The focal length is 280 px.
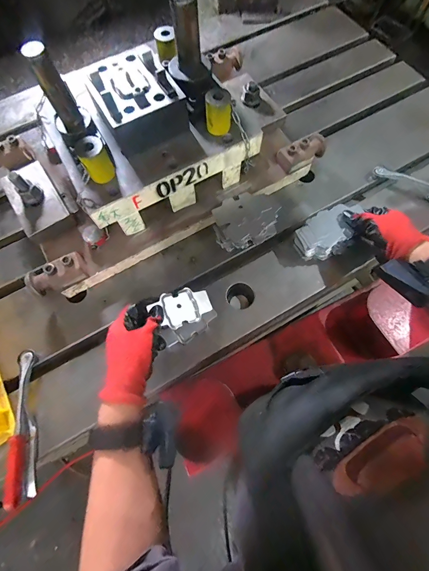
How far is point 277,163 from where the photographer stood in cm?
58.2

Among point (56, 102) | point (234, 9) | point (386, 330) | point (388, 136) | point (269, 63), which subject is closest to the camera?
point (56, 102)

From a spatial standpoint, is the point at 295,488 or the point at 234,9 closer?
the point at 295,488

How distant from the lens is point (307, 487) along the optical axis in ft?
0.622

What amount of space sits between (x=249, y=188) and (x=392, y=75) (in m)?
0.555

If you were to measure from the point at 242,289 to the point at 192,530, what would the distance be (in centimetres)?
42.4

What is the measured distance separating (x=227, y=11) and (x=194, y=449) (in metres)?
1.218

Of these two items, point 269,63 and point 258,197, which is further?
point 269,63

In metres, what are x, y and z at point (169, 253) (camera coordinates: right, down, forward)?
(-0.088, -0.064, 0.549)

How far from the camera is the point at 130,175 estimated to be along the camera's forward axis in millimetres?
459

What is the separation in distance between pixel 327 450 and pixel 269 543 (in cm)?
7.2

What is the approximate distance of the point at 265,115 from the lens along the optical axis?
58.4 cm

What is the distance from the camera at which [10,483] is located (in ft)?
1.295

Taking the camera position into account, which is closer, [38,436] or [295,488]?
[295,488]

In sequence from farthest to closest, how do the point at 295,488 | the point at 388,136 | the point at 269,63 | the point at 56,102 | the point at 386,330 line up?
the point at 269,63
the point at 388,136
the point at 386,330
the point at 56,102
the point at 295,488

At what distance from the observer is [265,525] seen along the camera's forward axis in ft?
0.601

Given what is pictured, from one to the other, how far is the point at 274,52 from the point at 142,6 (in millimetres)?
1533

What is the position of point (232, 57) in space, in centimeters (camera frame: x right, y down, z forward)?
(4.4, -56.0, 68.0)

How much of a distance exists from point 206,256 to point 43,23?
197.3 centimetres

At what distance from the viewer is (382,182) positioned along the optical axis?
23.50 inches

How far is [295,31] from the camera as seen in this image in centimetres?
75.8

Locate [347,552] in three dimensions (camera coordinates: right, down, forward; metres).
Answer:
(0.069, 0.139, 0.144)

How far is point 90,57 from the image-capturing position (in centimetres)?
126.4
